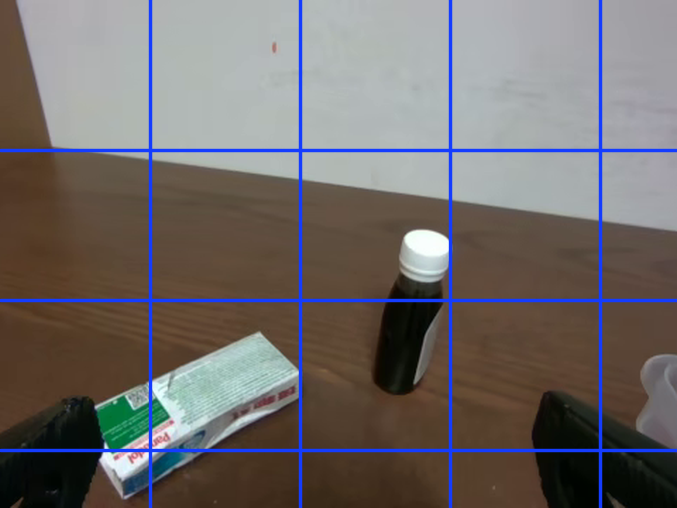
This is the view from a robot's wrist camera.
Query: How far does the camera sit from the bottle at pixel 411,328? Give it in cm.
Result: ~29.4 cm
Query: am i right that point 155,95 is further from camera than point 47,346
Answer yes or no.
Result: yes
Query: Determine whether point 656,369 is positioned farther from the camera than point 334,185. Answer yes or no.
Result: no
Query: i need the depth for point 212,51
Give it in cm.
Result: ~56.1 cm
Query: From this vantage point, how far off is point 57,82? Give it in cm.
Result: ~61.7 cm
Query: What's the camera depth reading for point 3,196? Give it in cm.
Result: ~52.6 cm
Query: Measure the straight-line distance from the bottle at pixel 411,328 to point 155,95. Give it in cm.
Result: ~49.8 cm
